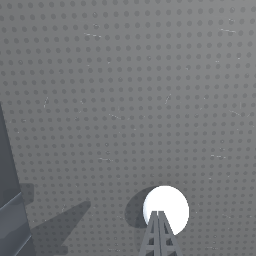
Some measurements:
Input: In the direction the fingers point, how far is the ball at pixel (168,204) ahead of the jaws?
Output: About 0.070 m
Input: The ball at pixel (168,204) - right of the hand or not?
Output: Yes
